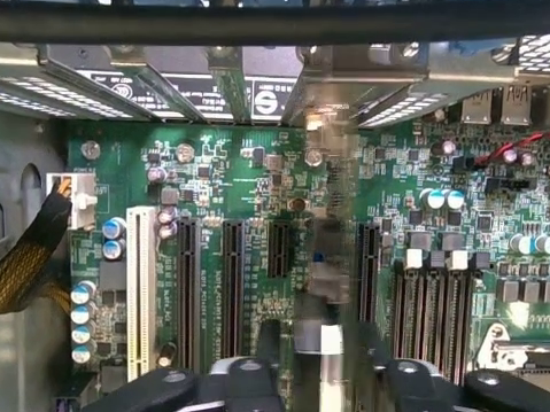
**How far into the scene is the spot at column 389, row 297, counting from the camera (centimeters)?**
roughly 21.4 centimeters

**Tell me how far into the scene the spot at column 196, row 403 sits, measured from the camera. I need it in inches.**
roughly 3.8 inches

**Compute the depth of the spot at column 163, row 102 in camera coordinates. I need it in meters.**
roughly 0.160 meters

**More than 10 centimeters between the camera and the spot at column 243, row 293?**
yes

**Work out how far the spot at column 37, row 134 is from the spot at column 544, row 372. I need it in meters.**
roughly 0.260 meters

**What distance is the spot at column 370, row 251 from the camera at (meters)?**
roughly 0.203 meters

